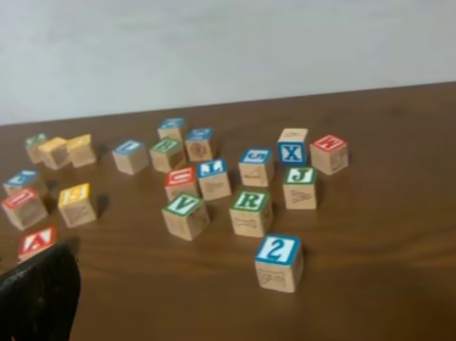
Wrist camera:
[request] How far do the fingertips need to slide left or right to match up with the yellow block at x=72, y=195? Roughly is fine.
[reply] left: 21 centimetres
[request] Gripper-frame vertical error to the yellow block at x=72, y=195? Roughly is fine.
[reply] down: 17 centimetres
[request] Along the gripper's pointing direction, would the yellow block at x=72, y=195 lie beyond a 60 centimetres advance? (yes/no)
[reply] no
